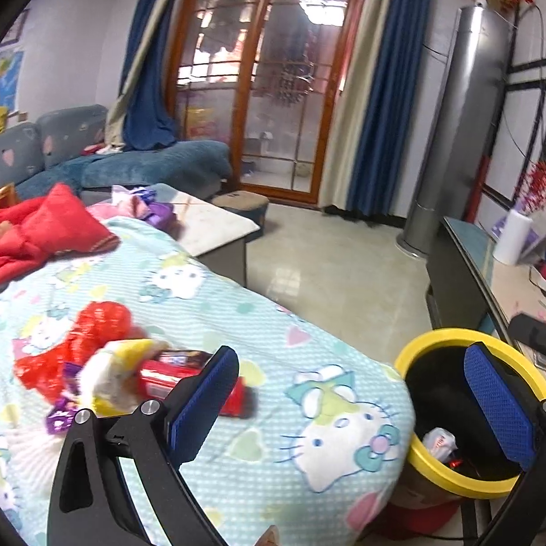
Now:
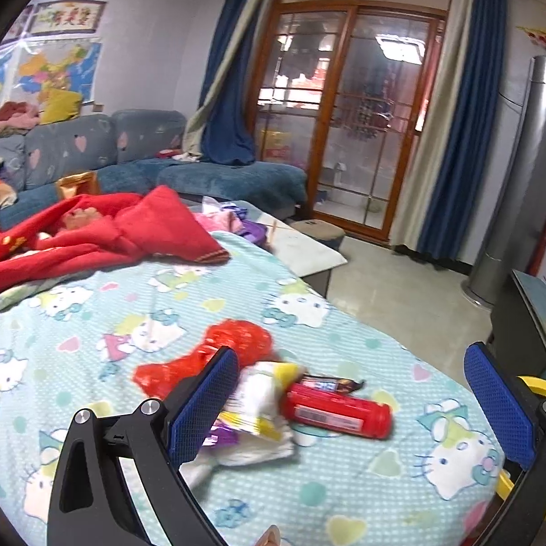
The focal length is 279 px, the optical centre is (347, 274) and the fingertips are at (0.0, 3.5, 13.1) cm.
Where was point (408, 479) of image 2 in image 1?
[271, 465]
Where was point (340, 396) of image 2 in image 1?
[189, 370]
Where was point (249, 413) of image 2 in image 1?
[87, 393]
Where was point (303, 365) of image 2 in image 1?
[165, 340]
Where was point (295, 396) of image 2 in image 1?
[145, 374]
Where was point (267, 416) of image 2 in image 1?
[105, 395]
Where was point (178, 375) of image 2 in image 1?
[46, 364]
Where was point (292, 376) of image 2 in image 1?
[142, 352]
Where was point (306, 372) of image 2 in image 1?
[166, 347]
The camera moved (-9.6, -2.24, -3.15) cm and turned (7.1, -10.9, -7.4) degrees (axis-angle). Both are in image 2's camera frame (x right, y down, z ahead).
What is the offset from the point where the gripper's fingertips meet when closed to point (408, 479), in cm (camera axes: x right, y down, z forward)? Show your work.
Same point in image 1: (271, 465)
Lens distortion: too large to triangulate
Depth by eye ≈ 18.5 cm
Right of the camera ≈ 5.1 cm
Down from the camera ≈ 17.4 cm
From the fingertips = (right, down, depth) - fingertips = (5.1, 17.4, 18.5) - (0.0, 3.5, 13.1) = (5.1, 13.9, 5.4) cm
Between the fingers? no
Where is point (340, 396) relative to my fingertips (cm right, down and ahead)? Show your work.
Same point in image 1: (189, 370)
Lens distortion: too large to triangulate
Depth by eye ≈ 23.4 cm
Right of the camera ≈ -0.6 cm
Down from the camera ≈ 11.0 cm
From the fingertips = (right, down, depth) - fingertips = (-0.6, 11.0, 23.4) - (0.0, 3.5, 13.1) = (-0.6, 7.5, 10.3) cm
Between the fingers? no
